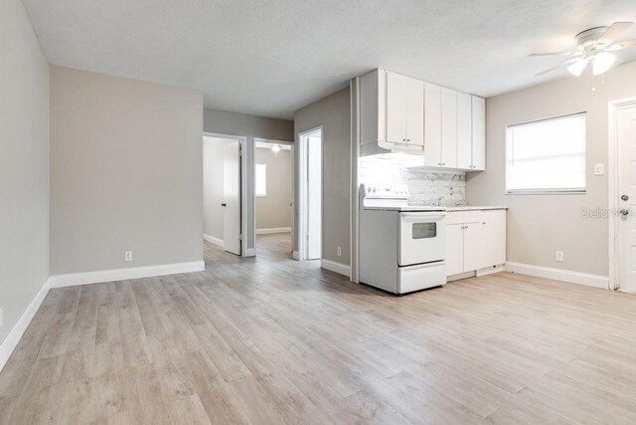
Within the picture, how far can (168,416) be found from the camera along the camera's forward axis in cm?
147

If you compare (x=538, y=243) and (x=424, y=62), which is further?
(x=538, y=243)

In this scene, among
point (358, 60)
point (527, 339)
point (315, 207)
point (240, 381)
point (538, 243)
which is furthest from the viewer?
point (315, 207)

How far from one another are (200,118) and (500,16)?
3.60 m

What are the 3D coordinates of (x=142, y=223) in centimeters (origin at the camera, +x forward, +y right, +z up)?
(407, -219, -14)

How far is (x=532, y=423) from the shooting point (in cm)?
143

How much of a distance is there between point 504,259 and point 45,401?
192 inches

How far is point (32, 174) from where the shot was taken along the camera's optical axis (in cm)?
281

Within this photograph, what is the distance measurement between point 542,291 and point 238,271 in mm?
3667

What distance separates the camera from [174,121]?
4.27 m

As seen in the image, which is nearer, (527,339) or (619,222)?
(527,339)

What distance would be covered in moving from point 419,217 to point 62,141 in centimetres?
402

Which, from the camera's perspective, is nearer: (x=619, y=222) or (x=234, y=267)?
(x=619, y=222)

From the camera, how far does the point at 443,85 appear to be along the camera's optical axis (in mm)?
4191

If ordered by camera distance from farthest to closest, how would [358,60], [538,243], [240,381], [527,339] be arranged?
1. [538,243]
2. [358,60]
3. [527,339]
4. [240,381]

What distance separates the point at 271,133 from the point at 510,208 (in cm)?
400

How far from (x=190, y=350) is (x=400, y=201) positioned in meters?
3.15

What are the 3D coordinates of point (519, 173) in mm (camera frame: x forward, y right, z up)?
(4434, 2739, 528)

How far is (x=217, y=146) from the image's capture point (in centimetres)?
725

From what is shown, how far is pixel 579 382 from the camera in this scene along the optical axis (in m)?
1.76

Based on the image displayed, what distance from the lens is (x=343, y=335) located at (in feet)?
7.78

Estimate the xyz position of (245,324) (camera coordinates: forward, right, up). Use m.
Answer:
(2.57, -0.57, -0.89)

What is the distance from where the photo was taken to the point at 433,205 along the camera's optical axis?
4.71m
